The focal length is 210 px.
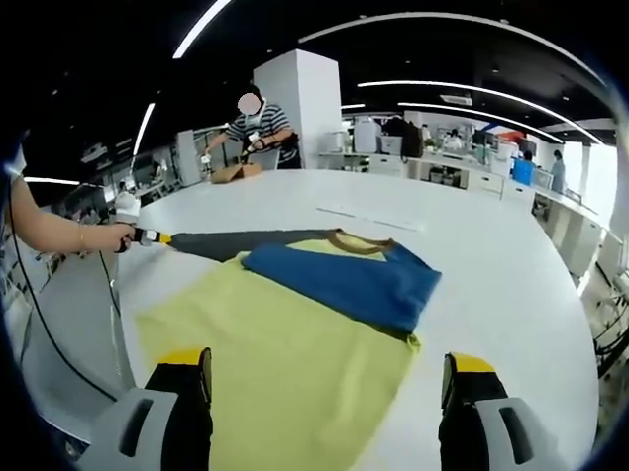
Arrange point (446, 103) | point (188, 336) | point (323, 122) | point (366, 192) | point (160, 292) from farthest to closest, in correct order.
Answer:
1. point (446, 103)
2. point (323, 122)
3. point (366, 192)
4. point (160, 292)
5. point (188, 336)

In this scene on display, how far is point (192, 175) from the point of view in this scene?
5214mm

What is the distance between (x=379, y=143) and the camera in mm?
2301

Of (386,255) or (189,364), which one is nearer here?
(189,364)

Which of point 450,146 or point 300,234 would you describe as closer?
point 300,234

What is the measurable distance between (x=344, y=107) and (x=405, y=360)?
6810mm

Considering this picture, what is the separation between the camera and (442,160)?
2.094m

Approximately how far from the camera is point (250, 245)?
17.48 inches

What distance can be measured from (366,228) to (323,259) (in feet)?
0.542

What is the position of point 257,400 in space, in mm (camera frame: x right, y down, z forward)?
(-57, 154, 149)

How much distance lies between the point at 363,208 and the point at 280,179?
0.642 metres

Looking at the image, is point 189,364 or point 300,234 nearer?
point 189,364

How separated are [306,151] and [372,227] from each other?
2.679 meters

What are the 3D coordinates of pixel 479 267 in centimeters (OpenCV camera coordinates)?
(30.1, 5.1, 29.3)

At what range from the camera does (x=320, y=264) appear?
34.6 centimetres

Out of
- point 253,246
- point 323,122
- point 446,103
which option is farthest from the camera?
point 446,103

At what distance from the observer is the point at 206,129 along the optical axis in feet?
16.804

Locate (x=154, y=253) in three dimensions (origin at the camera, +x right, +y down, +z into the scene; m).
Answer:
(-0.461, 0.040, 0.473)

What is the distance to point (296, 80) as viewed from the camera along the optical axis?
241.3cm

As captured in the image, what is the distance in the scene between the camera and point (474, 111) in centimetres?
377.2

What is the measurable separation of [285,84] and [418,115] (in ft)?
13.809

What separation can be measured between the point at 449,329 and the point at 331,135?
2.852 m

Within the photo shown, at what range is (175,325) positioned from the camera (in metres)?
0.241
